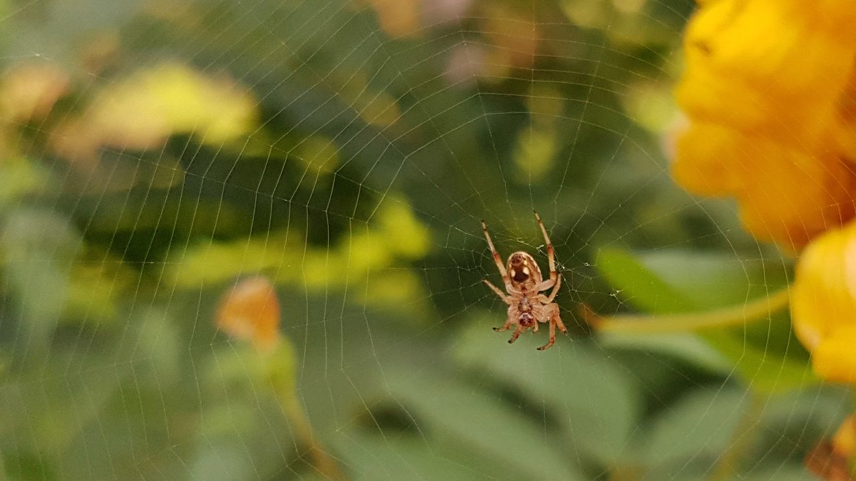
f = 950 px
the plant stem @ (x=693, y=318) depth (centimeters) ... 13.1
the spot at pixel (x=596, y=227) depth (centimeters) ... 14.2
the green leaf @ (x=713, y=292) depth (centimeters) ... 13.1
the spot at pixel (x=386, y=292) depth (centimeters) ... 15.1
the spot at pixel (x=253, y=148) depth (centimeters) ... 14.1
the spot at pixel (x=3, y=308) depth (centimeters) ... 14.1
